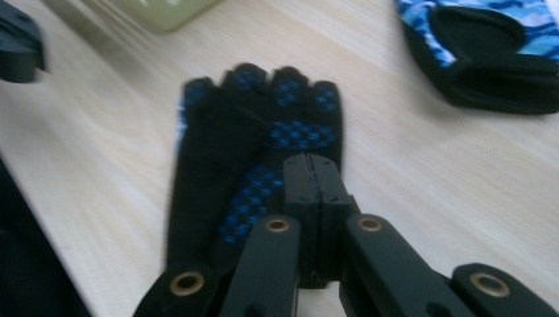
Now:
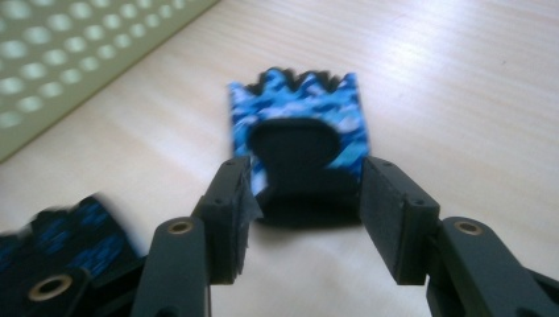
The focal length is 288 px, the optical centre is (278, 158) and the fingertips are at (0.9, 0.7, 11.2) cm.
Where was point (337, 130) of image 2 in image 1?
[522, 23]
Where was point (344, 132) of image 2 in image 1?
[531, 26]
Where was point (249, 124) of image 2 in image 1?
[429, 7]
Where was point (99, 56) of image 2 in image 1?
out of view
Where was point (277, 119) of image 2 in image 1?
[456, 6]
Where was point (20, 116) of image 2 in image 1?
out of view
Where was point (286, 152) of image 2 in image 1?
[468, 37]
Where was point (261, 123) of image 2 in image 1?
[441, 8]
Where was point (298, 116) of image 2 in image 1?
[477, 7]
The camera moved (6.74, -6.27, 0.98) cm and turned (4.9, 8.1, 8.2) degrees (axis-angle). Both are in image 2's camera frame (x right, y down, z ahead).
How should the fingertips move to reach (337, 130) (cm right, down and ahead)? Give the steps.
In image 1: (522, 23)
Lens distortion: small
With the camera's turn undone = (522, 23) rotated by (-4.9, -8.1, -8.2) degrees = (436, 37)
Parallax in x = 436 - 337 = 99 px
Pixels from centre = 436 - 278 = 158 px
Depth = (focal length * move right - pixels from centre * move ahead) / parallax = (288 * 6.74 - 158 * 0.98) / 99 = (1941.12 - 154.84) / 99 = 1786.28 / 99 = 18.0 cm
Right of the camera = (x - centre x) * depth / focal length = (337 - 278) * 18.0 / 288 = 3.7 cm
Down from the camera = (y - centre y) * depth / focal length = (130 - 158) * 18.0 / 288 = -1.8 cm
Offset = (right, down, depth) - fingertips = (3.7, -1.8, 18.0) - (0.9, 0.7, 11.2) = (2.8, -2.5, 6.8) cm
Between the fingers? no
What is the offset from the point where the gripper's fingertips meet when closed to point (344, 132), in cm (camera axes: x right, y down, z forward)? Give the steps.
In image 1: (531, 26)
Lens distortion: small
With the camera's turn undone = (531, 26) rotated by (-4.9, -8.1, -8.2) degrees = (443, 39)
Parallax in x = 443 - 344 = 99 px
Pixels from centre = 443 - 278 = 165 px
Depth = (focal length * move right - pixels from centre * move ahead) / parallax = (288 * 6.74 - 165 * 0.98) / 99 = (1941.12 - 161.7) / 99 = 1779.42 / 99 = 18.0 cm
Right of the camera = (x - centre x) * depth / focal length = (344 - 278) * 18.0 / 288 = 4.1 cm
Down from the camera = (y - centre y) * depth / focal length = (132 - 158) * 18.0 / 288 = -1.6 cm
Offset = (right, down, depth) - fingertips = (4.1, -1.6, 18.0) - (0.9, 0.7, 11.2) = (3.2, -2.3, 6.8) cm
Between the fingers? no
